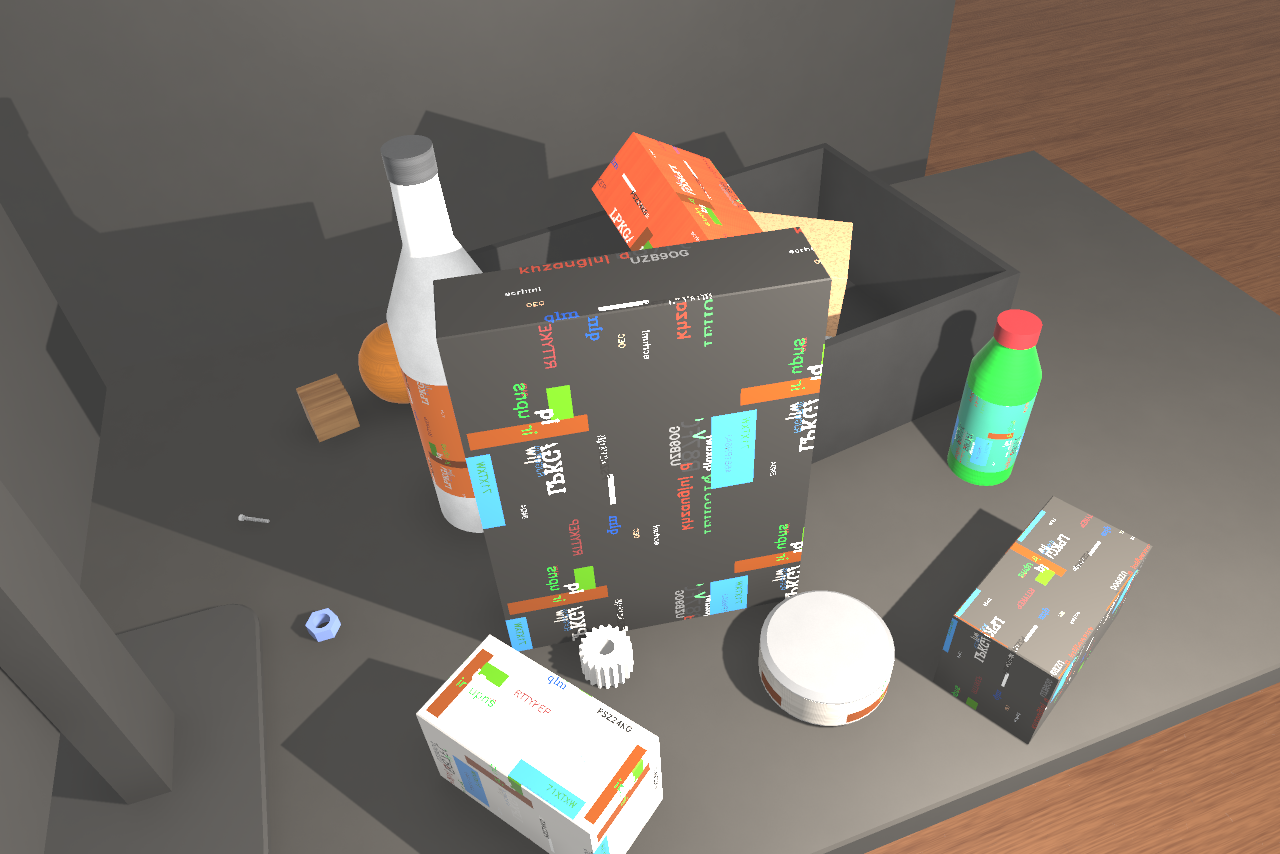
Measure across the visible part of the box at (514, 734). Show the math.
True span ≈ 14.0 cm
Edge pixels: (442, 685), (645, 823)
Span in the image = √((645 - 442)² + (823 - 685)²) = 245 px
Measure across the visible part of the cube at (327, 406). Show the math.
True span ≈ 5.0 cm
Edge pixels: (317, 381), (339, 434)
Span in the image = √((339 - 317)² + (434 - 381)²) = 57 px
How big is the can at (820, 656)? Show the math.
True span ≈ 8.2 cm
Edge pixels: (760, 641), (890, 674)
Span in the image = √((890 - 760)² + (674 - 641)²) = 134 px
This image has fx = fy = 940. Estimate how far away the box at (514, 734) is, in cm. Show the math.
Depth = focal length × true span / span in the image = 940 × 14.0 / 245 = 53.7 cm
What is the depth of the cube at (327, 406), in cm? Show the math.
Depth = focal length × true span / span in the image = 940 × 5.0 / 57 = 82.5 cm
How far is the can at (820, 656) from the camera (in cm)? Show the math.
Depth = focal length × true span / span in the image = 940 × 8.2 / 134 = 57.5 cm
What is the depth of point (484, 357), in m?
0.471
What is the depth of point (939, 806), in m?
0.555
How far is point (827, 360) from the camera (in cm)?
69.0
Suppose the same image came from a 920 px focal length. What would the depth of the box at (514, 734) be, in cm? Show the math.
Depth = focal length × true span / span in the image = 920 × 14.0 / 245 = 52.6 cm
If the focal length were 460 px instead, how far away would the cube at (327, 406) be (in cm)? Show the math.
Depth = focal length × true span / span in the image = 460 × 5.0 / 57 = 40.4 cm
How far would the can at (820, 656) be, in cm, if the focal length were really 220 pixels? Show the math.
Depth = focal length × true span / span in the image = 220 × 8.2 / 134 = 13.5 cm
